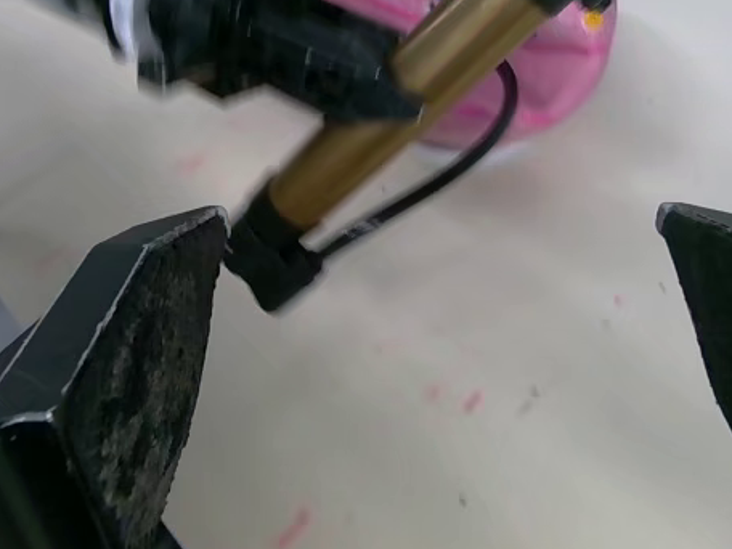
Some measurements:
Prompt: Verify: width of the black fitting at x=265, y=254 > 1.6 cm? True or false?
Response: True.

